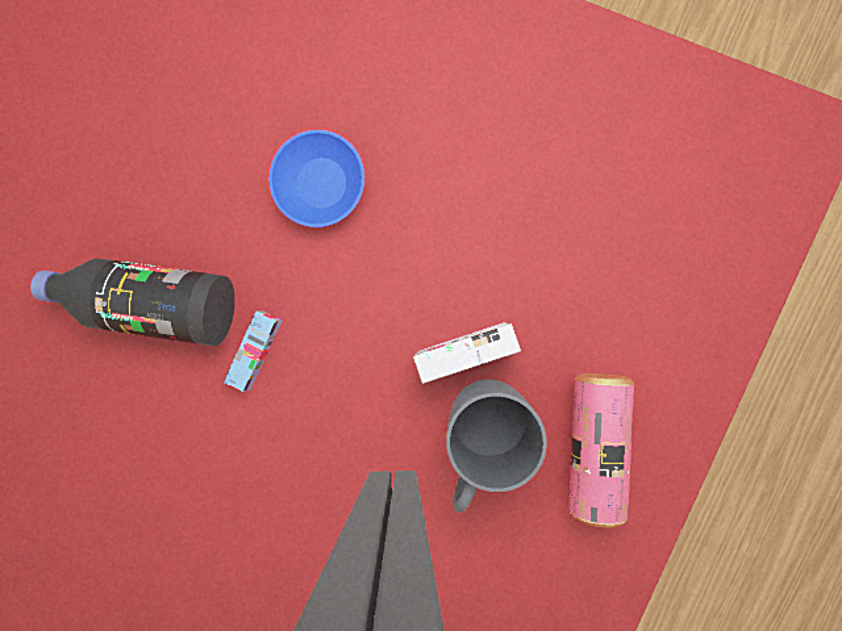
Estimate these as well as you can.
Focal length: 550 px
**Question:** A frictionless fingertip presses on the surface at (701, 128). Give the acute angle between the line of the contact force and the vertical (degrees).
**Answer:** approximately 0 degrees

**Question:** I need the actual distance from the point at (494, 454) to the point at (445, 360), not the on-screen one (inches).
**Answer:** approximately 5 inches

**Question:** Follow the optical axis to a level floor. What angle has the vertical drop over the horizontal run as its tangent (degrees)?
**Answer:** approximately 86 degrees

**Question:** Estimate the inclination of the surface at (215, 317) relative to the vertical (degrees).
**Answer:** approximately 0 degrees

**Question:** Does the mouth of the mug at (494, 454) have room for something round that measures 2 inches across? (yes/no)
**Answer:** yes

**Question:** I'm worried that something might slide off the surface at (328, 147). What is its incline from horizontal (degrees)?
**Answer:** approximately 41 degrees

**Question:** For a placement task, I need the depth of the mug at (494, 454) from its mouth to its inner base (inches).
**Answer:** approximately 4 inches

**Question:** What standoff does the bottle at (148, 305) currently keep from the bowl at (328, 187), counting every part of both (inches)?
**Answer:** approximately 3 inches

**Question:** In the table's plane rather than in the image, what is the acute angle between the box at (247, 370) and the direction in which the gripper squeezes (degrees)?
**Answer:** approximately 64 degrees

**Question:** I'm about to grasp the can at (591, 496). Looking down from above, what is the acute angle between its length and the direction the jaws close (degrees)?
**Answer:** approximately 87 degrees

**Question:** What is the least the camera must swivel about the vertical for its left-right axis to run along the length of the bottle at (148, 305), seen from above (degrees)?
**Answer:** approximately 8 degrees

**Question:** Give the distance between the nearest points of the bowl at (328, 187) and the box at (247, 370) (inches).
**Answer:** approximately 4 inches

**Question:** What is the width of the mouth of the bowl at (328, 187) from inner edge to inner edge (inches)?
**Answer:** approximately 3 inches

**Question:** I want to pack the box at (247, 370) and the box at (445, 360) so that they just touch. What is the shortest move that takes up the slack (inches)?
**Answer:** approximately 6 inches

